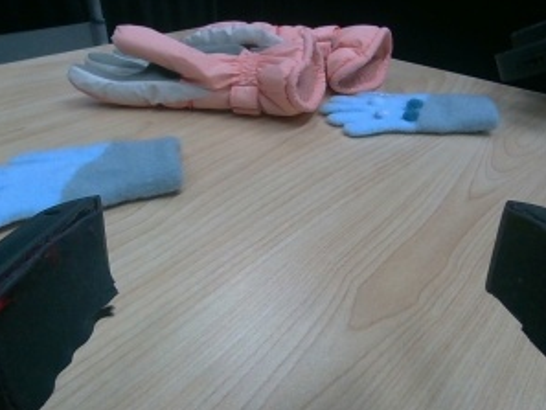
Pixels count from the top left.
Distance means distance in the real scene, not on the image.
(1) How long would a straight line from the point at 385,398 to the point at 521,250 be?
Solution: 7.9 cm
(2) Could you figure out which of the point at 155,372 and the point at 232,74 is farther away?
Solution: the point at 232,74
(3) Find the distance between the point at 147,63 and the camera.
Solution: 33.3 cm
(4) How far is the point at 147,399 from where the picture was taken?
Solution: 13.2 cm
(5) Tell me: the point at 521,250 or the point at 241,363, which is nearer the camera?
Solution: the point at 521,250
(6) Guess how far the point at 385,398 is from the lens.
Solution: 13.6 cm
